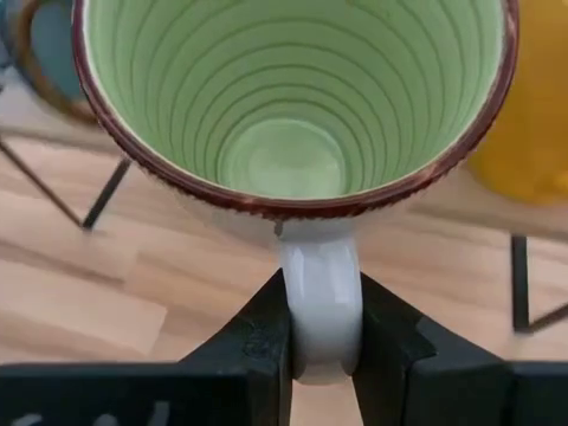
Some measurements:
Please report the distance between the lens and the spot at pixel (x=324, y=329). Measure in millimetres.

78

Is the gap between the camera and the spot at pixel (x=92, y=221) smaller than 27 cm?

No.

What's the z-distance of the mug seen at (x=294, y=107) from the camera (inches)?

5.2

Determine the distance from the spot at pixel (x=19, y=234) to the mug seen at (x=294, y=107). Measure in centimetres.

36.9

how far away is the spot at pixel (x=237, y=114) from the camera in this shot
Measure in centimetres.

13.1

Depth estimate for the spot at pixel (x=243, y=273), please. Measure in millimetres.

336

